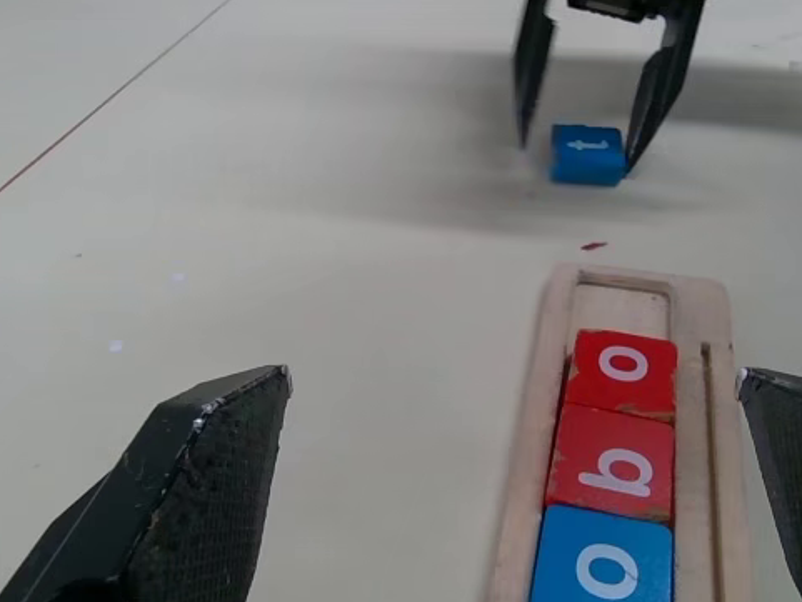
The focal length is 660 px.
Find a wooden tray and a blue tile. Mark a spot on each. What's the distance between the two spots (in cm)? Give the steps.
Wooden tray: pixel (679, 307), depth ≈ 21.2 cm
Blue tile: pixel (606, 566), depth ≈ 14.7 cm
Difference in the image plane ≈ 7.3 cm
Depth difference = 21.2 − 14.7 = 6.5 cm
Distance = √(difference in the image plane² + depth difference²) = √(7.3² + 6.5²) = 9.8 cm
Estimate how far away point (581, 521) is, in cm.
15.5
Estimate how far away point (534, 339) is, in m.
0.213
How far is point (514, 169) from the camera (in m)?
0.282
